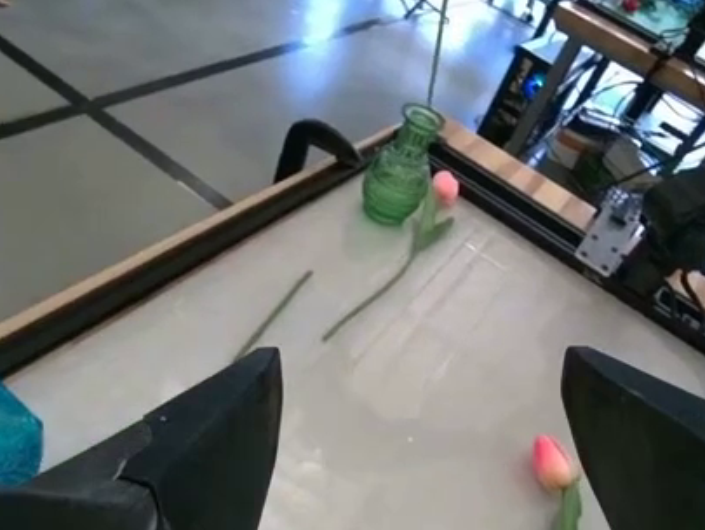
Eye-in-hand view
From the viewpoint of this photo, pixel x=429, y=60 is 3452 millimetres away.
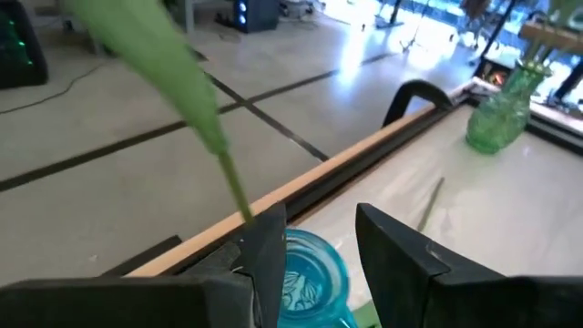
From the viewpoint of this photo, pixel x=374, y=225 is 86 millimetres away.
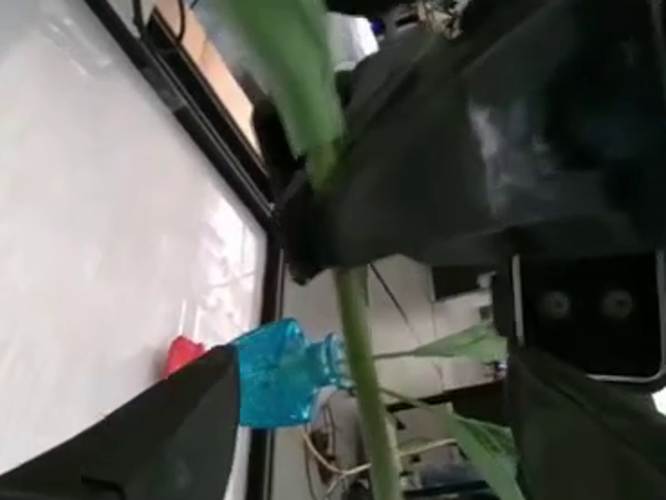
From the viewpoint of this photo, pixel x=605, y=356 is 170 millimetres away.
